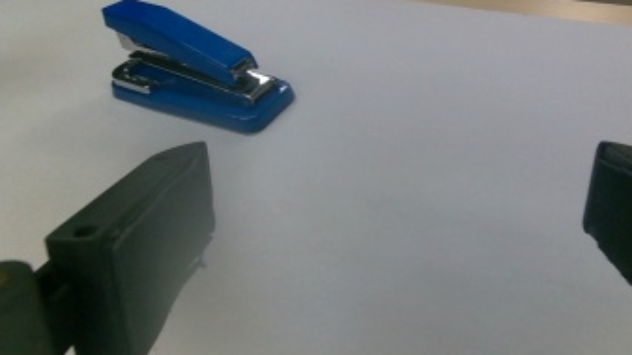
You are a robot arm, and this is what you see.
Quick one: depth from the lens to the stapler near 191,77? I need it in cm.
Approximately 26.1cm
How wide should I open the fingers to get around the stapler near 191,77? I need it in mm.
Approximately 58mm
